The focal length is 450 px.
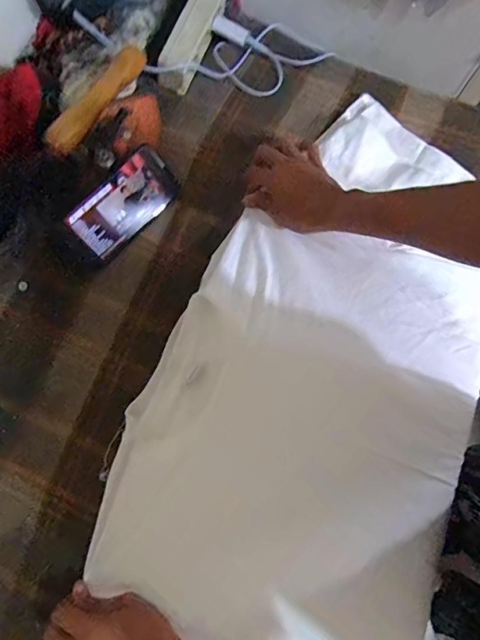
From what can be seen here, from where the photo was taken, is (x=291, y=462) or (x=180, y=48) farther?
(x=180, y=48)

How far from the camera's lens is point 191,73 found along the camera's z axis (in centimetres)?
63.0

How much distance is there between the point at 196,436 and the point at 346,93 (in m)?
0.540

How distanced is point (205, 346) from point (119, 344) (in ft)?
0.375

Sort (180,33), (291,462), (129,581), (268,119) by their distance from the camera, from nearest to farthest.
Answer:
(129,581)
(291,462)
(180,33)
(268,119)

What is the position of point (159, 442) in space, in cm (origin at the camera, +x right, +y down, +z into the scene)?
(-9.3, 14.2, 51.8)

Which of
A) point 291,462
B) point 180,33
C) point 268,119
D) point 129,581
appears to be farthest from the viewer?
point 268,119

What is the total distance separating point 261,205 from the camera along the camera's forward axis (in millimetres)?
594

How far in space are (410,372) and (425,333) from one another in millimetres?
55

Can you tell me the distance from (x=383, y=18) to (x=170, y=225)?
0.512 meters

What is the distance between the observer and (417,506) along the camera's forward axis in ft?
1.709

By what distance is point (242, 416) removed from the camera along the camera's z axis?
544 mm

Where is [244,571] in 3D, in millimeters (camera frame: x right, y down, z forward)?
(4, 279, 494)

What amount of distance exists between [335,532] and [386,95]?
60.1 centimetres

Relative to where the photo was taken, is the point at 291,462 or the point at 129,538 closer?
the point at 129,538

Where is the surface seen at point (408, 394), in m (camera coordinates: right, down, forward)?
(0.208, 0.091, 0.550)

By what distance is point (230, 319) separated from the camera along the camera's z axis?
54.6 centimetres

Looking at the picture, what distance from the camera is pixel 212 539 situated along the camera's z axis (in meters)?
0.501

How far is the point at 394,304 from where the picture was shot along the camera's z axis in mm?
575

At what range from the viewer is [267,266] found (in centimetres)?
57.6

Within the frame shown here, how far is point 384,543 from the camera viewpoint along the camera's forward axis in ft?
1.673

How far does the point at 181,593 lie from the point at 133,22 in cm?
71.8

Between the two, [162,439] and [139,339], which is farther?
[139,339]
